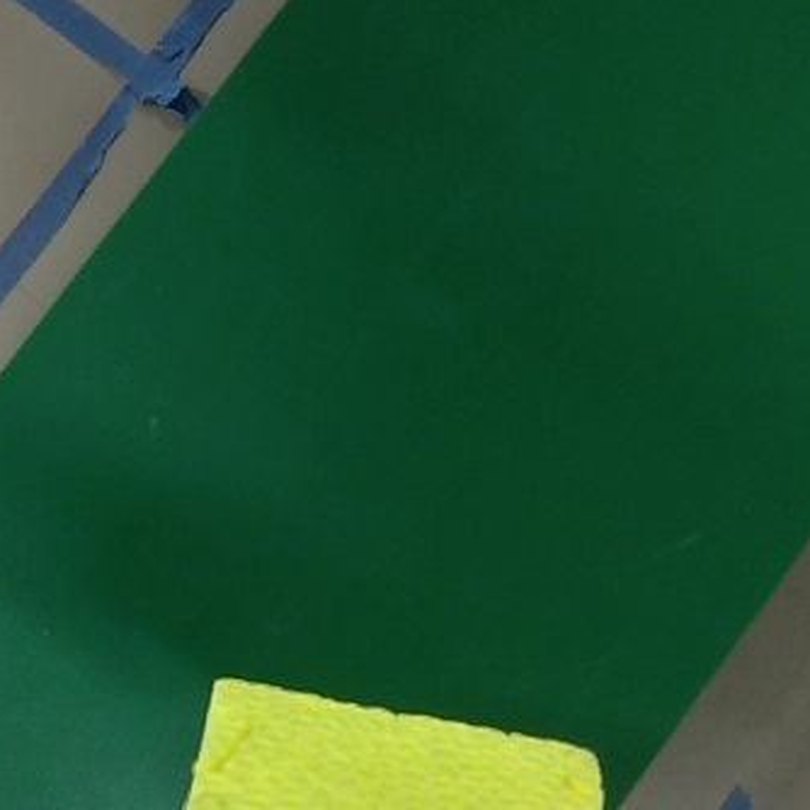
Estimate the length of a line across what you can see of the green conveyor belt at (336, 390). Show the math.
True size ≈ 14.7 cm
Edges: (119, 224), (707, 676)
Size in pixels = √((707 − 119)² + (676 − 224)²) = 742 px
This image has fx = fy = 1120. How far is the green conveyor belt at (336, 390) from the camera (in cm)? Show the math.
Distance from the camera = focal length × true size / size in pixels = 1120 × 14.7 / 742 = 22.2 cm
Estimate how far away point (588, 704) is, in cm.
21.6
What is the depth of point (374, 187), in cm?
22.7
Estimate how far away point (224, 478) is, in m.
0.223
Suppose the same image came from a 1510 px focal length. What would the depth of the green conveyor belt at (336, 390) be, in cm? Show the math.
Distance from the camera = focal length × true size / size in pixels = 1510 × 14.7 / 742 = 29.9 cm
